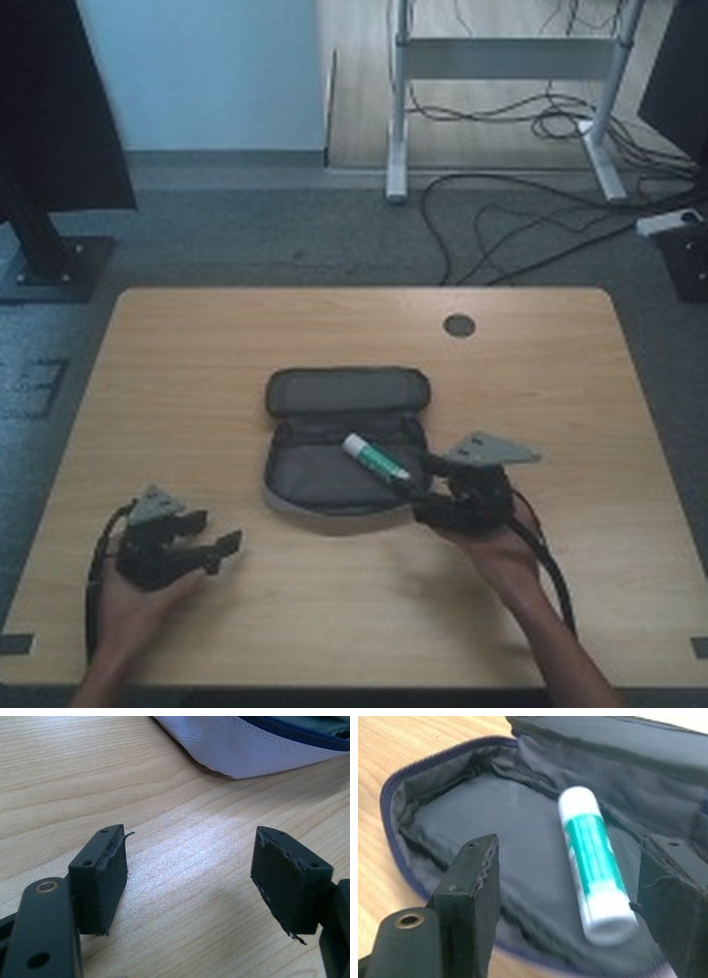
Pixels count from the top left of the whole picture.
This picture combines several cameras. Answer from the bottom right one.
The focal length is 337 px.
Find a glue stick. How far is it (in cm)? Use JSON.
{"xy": [590, 864], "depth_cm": 17.8}
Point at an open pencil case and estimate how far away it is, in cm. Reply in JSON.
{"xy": [447, 811], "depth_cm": 24.8}
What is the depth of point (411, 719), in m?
0.39
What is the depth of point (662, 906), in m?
0.09
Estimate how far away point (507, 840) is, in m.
0.22
